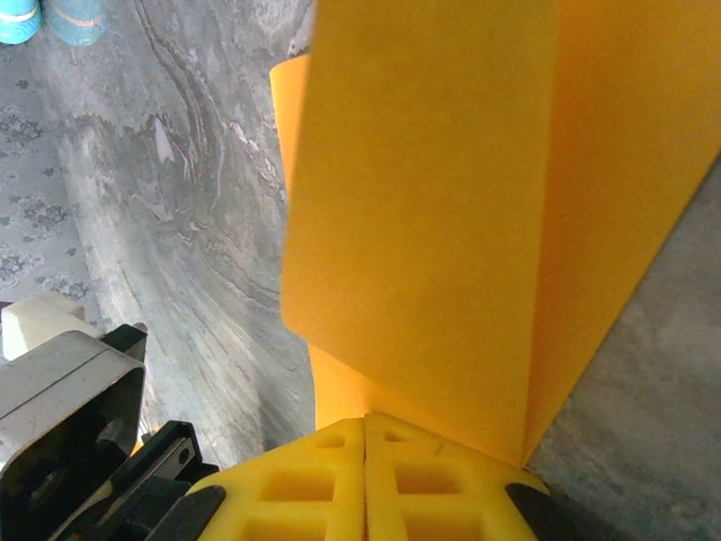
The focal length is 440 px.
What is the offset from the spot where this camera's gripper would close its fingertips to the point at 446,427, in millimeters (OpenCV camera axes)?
(14, -8, -16)

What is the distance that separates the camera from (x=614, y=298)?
1.94 inches

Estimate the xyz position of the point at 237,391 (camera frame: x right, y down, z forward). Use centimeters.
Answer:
(-5.1, 4.9, 18.0)

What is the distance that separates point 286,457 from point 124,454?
0.09m

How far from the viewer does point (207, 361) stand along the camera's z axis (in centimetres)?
20.7

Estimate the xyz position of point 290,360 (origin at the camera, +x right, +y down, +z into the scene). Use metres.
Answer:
(-0.021, 0.026, 0.129)

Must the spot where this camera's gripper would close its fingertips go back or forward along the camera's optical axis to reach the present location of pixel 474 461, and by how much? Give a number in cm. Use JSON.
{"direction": "back", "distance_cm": 2.3}

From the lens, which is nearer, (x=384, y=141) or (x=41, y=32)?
(x=384, y=141)

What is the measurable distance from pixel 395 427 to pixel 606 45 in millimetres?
68

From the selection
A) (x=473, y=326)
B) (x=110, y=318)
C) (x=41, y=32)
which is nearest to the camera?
(x=473, y=326)

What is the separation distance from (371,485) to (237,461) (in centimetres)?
17.2

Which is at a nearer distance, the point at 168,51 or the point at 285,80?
the point at 285,80

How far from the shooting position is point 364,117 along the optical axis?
0.238ft

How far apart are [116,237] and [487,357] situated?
0.34 metres

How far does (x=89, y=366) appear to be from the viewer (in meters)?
0.11

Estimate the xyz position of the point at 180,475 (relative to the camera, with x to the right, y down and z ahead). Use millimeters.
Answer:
(-74, 83, 178)

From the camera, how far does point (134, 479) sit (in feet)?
0.52

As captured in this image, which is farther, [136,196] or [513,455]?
[136,196]

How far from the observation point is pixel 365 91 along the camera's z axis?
71mm

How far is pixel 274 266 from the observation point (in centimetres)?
12.1

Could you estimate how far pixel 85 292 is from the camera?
64.9 cm

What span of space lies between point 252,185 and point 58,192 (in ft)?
2.11

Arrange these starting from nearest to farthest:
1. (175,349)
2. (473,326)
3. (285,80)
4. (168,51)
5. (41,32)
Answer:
(473,326) < (285,80) < (168,51) < (175,349) < (41,32)

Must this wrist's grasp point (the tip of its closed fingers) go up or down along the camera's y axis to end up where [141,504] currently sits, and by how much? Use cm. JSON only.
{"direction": "down", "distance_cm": 4.1}

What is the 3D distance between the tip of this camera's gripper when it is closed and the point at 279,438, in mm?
72

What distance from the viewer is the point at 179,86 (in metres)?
0.14

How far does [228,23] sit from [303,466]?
0.10 meters
